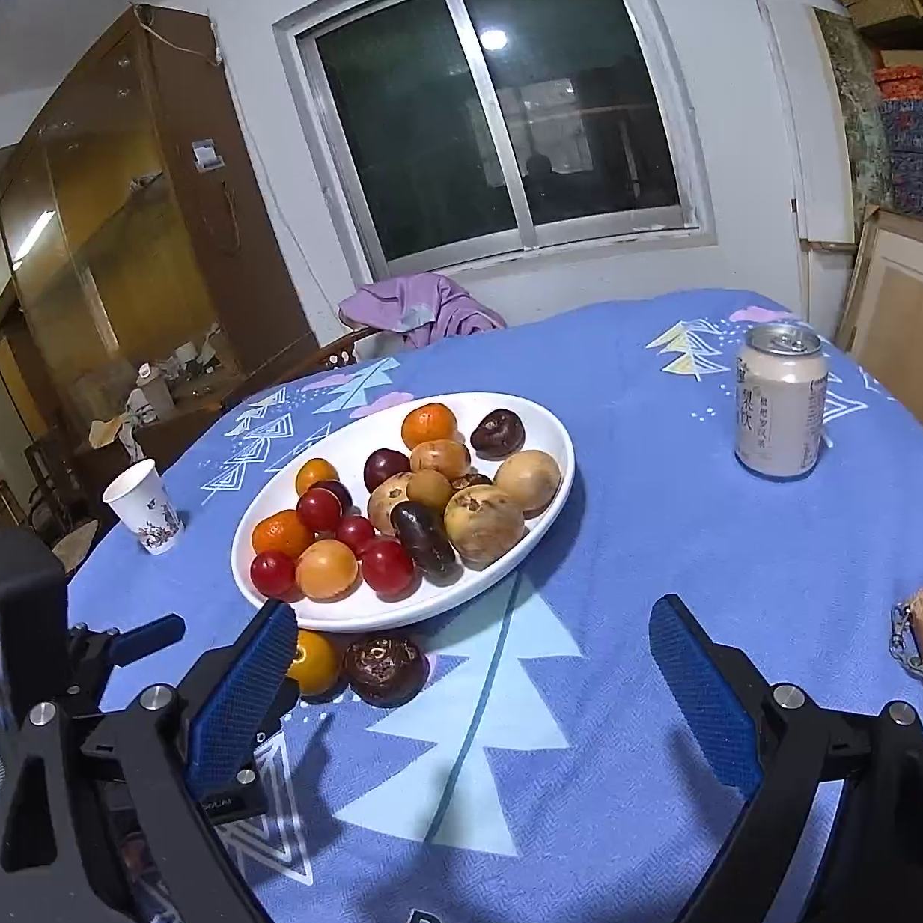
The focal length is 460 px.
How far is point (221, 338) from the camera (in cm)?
117.8
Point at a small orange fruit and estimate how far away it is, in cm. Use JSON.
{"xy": [433, 421], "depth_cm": 36.6}
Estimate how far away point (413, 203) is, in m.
1.378
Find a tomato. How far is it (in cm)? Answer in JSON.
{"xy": [270, 570], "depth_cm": 26.4}
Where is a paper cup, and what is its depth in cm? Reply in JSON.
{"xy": [137, 495], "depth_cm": 36.7}
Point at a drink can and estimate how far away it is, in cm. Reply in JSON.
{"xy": [781, 363], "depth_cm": 22.4}
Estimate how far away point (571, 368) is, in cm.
47.3
